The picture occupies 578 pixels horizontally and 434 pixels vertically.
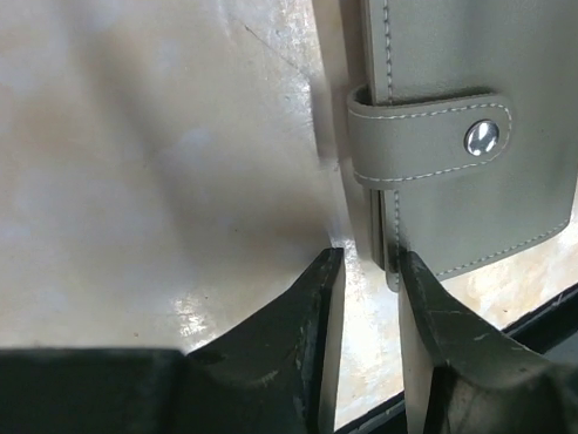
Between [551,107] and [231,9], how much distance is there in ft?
0.294

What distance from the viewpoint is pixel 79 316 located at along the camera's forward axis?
128 millimetres

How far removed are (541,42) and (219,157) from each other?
8.5 centimetres

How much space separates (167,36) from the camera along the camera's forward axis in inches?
4.17

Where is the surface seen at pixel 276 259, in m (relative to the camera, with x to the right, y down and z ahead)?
(-0.003, 0.012, 0.144)

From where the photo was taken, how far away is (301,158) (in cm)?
13.2

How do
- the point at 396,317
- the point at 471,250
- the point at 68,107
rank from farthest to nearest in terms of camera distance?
1. the point at 396,317
2. the point at 471,250
3. the point at 68,107

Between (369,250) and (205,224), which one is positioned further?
(369,250)

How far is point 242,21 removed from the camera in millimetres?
110

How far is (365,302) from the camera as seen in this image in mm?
167

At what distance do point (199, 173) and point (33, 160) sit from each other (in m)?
0.033

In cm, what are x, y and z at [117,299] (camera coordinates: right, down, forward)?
(-4.0, 2.0, 13.0)

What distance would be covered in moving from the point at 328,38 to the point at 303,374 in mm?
77

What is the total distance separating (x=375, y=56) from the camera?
0.356 feet

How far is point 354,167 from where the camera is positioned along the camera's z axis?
129 millimetres

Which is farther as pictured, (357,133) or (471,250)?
(471,250)

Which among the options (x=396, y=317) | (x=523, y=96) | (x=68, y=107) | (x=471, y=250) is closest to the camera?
(x=68, y=107)

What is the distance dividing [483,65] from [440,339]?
0.233ft

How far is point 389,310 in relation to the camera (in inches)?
6.86

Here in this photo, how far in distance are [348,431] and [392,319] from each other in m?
0.055

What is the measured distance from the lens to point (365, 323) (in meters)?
0.172

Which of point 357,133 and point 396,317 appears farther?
point 396,317

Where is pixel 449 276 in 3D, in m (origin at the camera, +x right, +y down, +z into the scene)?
(0.051, 0.019, 0.156)
